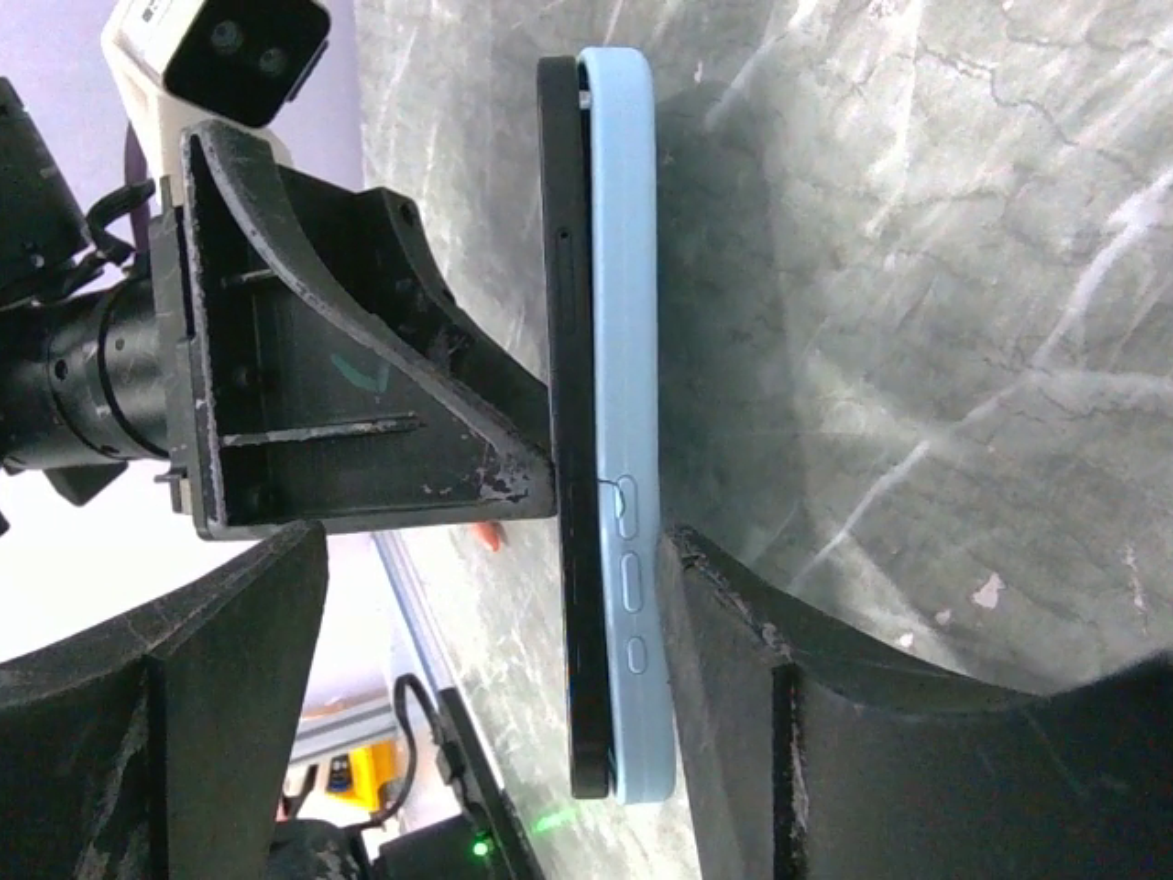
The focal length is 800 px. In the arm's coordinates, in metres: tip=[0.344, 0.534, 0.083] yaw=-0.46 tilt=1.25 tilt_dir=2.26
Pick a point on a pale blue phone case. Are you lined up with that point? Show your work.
Pale blue phone case: pixel (629, 367)
Going straight down, the gripper lands at: (763, 481)
Error right in the image ≈ -0.002 m
Error up in the image ≈ 0.029 m
Image right, in the arm's axes = (cos(yaw), sin(yaw)) = (cos(-0.46), sin(-0.46)) = (0.896, -0.444)
Image up, in the arm's axes = (-sin(yaw), cos(yaw)) = (0.444, 0.896)
Move = error right × image right + error up × image up = -0.002 × (0.896, -0.444) + 0.029 × (0.444, 0.896) = (0.011, 0.027) m
Target = tip + move = (0.344, 0.534) + (0.011, 0.027) = (0.355, 0.561) m
Length of the move = √(0.011² + 0.027²) = 0.029 m
Lined up (within 0.02 m)? 0.029 ≥ 0.02, so no
